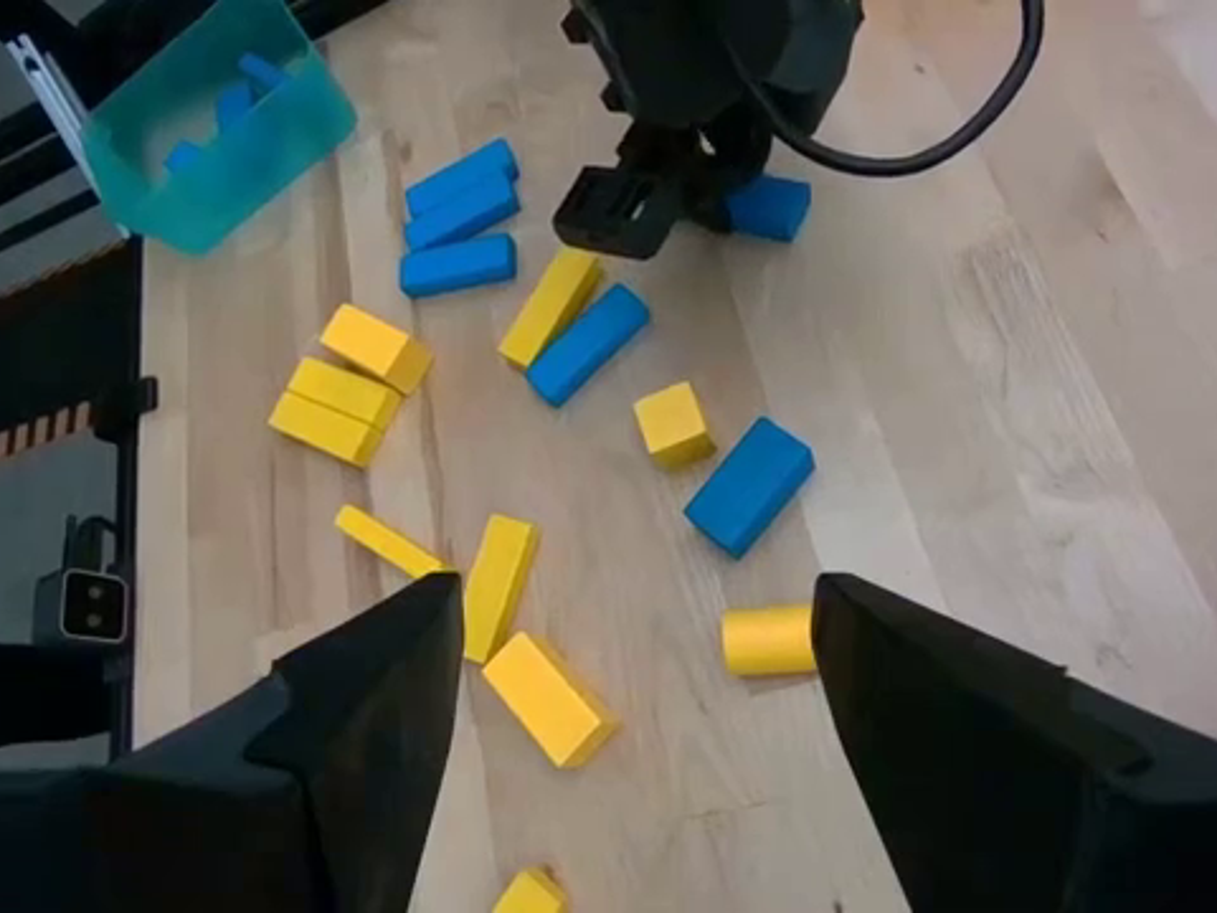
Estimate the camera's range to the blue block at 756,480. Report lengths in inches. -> I'd estimate 15.0 in.
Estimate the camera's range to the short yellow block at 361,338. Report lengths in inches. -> I'd estimate 19.4 in.
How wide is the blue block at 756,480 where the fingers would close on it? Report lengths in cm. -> Around 3.5 cm, I'd say.
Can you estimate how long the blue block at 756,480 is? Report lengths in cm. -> About 5.9 cm.
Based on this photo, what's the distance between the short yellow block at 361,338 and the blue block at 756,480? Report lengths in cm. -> Best guess: 25.4 cm.
